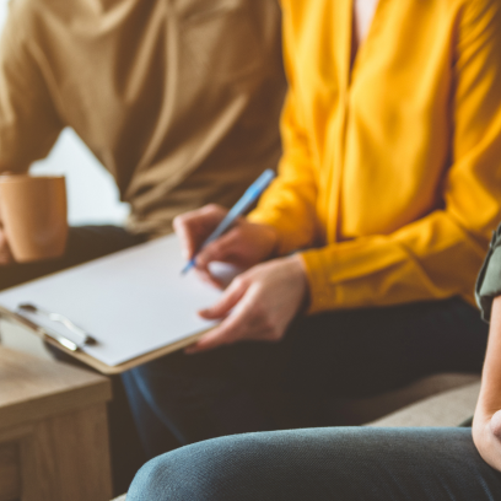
1. Is the clipboard at [116, 306] nearer than 2 m to the camera or not?
[a] No
[b] Yes
b
2. Checking: how far is the beige ceramic mug at [34, 215] from the clipboard at [116, 306]?
[a] 0.168 m
[b] 0.244 m
[c] 0.520 m
[d] 0.357 m
a
3. Which sits in front relative to the camera, the blue pen at [236, 211] or the point at [235, 59]?
[a] the point at [235, 59]
[b] the blue pen at [236, 211]
b
4. Tell me if the point at [117, 11] is farther away than the point at [383, 102].
[a] No
[b] Yes
b
